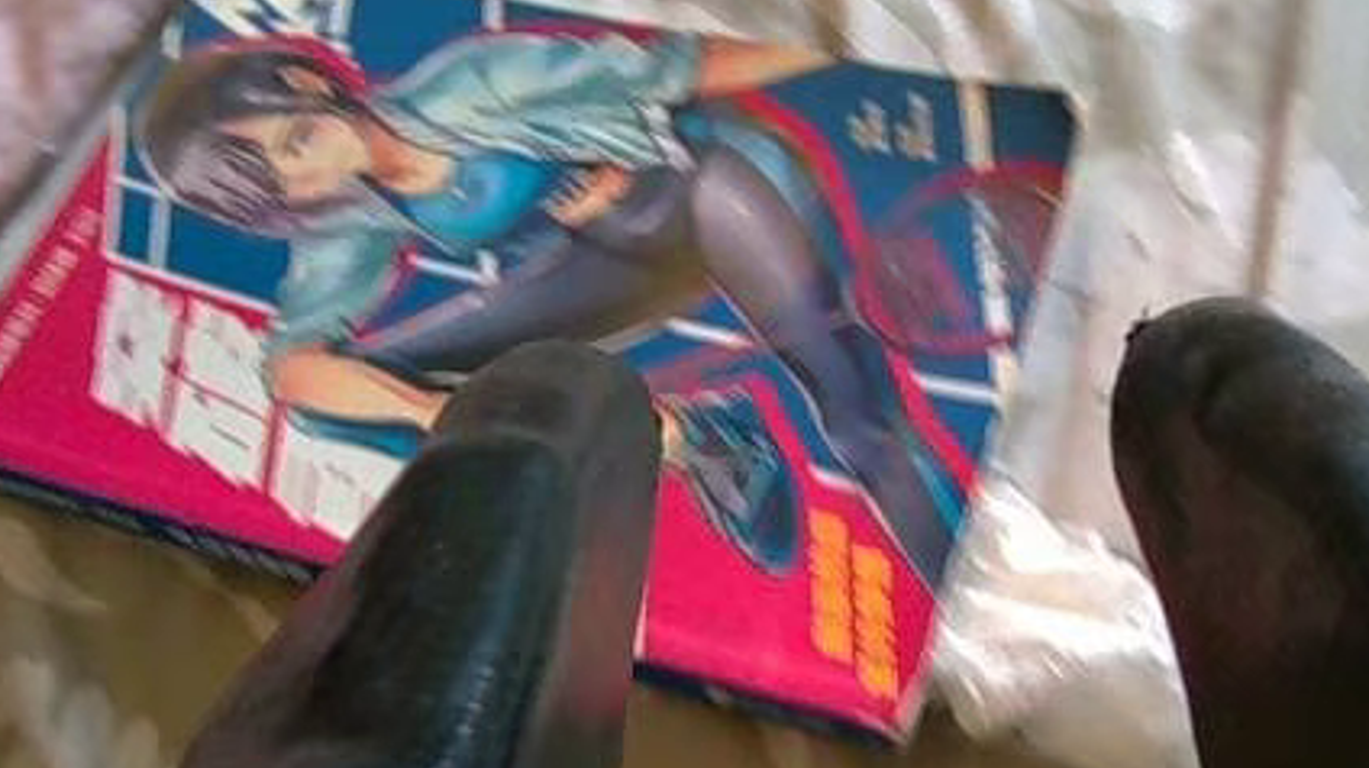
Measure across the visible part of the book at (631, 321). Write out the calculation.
Physical size ≈ 20.5 cm
Edge pixels: (82, 165), (992, 425)
Apparent size = √((992 − 82)² + (425 − 165)²) = 946 px
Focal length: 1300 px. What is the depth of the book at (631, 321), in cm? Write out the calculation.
Depth = focal length × physical size ÷ apparent size = 1300 × 20.5 ÷ 946 = 28.2 cm
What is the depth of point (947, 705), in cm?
23.9
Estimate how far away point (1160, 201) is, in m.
0.298
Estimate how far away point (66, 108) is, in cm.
28.0
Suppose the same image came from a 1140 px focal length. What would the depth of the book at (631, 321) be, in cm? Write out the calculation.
Depth = focal length × physical size ÷ apparent size = 1140 × 20.5 ÷ 946 = 24.7 cm
